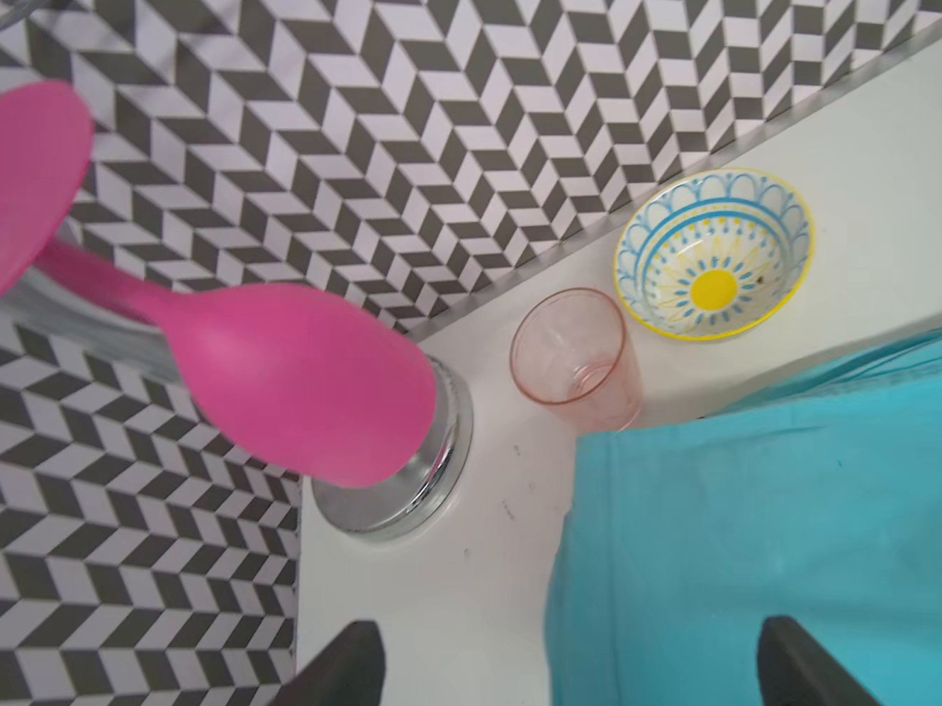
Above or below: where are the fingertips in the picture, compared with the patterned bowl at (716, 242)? Below
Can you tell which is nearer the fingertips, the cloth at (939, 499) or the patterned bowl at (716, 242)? The cloth
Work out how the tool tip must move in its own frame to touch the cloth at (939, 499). Right: 207 mm, down: 85 mm, forward: 121 mm
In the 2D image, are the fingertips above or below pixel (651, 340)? Below
